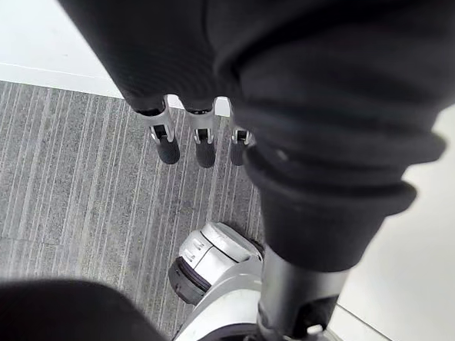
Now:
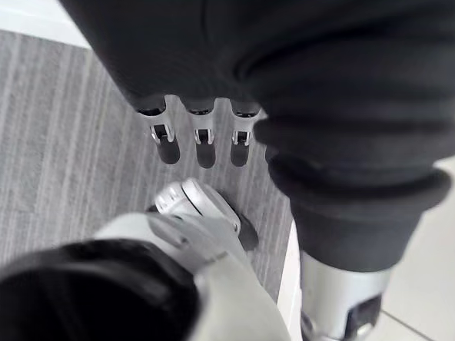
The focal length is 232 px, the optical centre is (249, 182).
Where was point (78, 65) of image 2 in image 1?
[100, 111]
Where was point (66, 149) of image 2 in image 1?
[89, 185]
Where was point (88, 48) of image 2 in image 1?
[109, 97]
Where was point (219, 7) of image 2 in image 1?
on the gripper
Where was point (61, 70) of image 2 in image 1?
[85, 116]
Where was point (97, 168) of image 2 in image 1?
[115, 201]
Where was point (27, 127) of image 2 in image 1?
[56, 167]
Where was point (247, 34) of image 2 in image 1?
on the gripper
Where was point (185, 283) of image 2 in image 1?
moved
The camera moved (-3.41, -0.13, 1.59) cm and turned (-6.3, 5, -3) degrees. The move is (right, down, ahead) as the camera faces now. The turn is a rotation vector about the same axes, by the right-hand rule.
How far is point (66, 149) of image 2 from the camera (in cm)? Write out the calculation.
Match in image 1: (89, 185)
Lens distortion: small
Without the rotation = (89, 185) rotated by (6.3, -5, 3) degrees = (57, 149)
Disparity in x = 57 - 66 = -9 px, too small to triangulate
Depth ≈ 52.4 cm
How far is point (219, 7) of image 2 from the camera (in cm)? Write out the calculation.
Match in image 1: it moves with the camera, so can't triangulate
Depth ≈ 4.9 cm
